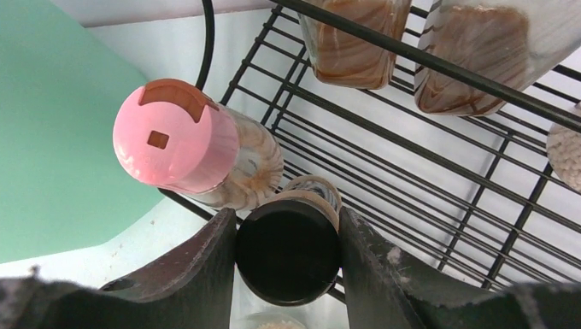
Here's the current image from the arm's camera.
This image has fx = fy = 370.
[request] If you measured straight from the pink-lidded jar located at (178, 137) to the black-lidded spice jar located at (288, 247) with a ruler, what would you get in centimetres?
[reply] roughly 6.6 centimetres
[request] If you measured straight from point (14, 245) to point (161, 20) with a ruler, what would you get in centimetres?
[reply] roughly 30.4 centimetres
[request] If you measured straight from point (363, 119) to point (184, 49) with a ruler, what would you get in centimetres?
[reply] roughly 23.1 centimetres
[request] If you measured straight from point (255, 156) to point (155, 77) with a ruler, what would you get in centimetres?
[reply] roughly 29.4 centimetres
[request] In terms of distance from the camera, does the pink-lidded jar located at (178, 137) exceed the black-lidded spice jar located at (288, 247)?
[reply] Yep
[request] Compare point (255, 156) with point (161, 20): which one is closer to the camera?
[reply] The nearer one is point (255, 156).
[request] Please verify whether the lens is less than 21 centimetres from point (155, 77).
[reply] Nope
